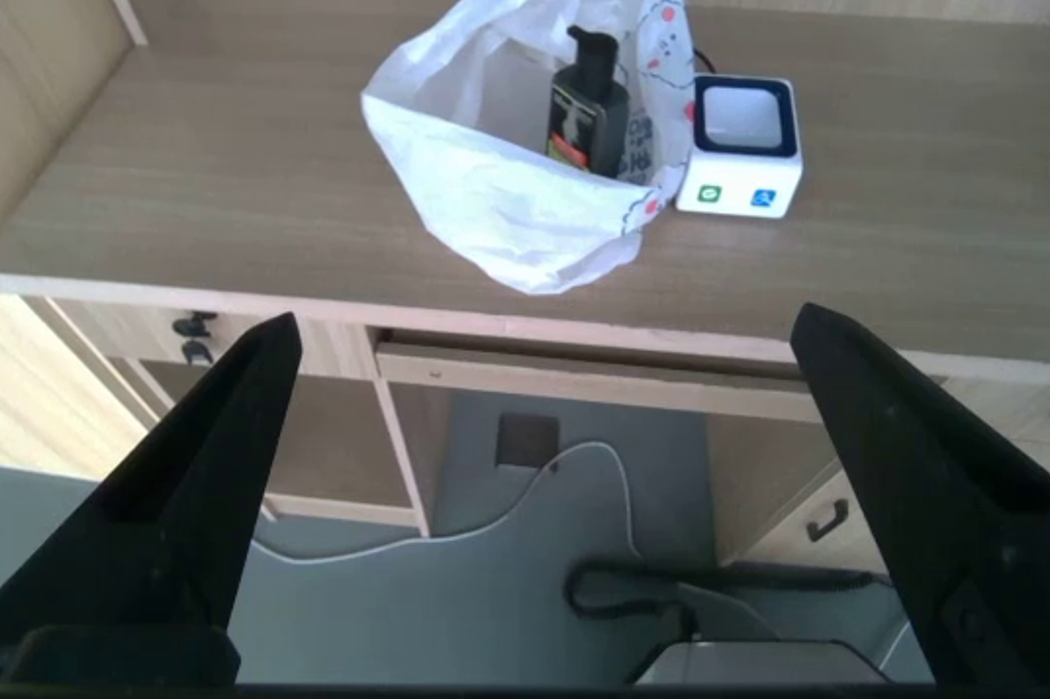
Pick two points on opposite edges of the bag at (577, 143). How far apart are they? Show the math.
Physical span: about 24.2 cm
Opposite edges: (379, 143), (690, 143)
Span in pixels = 690 - 379 = 311 px
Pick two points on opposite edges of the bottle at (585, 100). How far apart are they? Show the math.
Physical span: about 6.0 cm
Opposite edges: (553, 96), (627, 106)
Span in pixels = sqrt((627 - 553)^2 + (106 - 96)^2) = 75 px
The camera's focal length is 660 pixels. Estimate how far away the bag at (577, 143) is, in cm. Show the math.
Depth = focal length * physical span / span in pixels = 660 * 24.2 / 311 = 51.4 cm
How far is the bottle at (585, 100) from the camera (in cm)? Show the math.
Depth = focal length * physical span / span in pixels = 660 * 6.0 / 75 = 52.8 cm
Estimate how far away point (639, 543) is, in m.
1.11
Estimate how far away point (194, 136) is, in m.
0.62
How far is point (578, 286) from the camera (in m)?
0.52
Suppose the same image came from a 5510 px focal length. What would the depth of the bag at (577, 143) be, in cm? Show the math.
Depth = focal length * physical span / span in pixels = 5510 * 24.2 / 311 = 428.8 cm
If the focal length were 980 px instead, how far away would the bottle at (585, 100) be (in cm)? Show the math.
Depth = focal length * physical span / span in pixels = 980 * 6.0 / 75 = 78.4 cm
